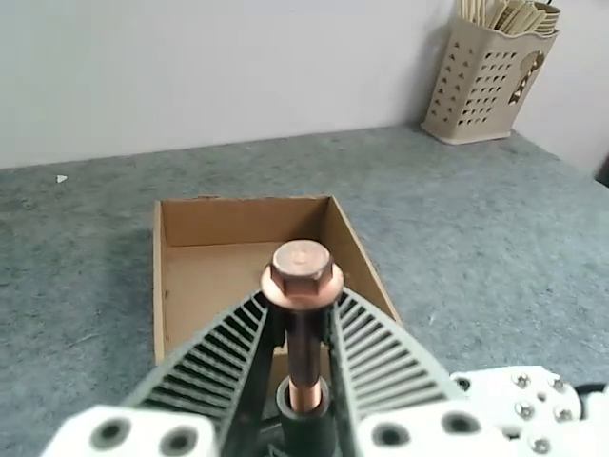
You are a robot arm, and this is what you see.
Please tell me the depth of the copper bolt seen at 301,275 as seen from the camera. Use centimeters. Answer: 10.8
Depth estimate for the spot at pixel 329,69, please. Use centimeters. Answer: 56.2
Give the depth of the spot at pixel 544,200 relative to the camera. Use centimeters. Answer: 57.8
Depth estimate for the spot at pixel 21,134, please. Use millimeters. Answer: 407
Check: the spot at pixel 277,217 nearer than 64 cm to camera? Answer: Yep
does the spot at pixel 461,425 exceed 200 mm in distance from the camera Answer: Nope
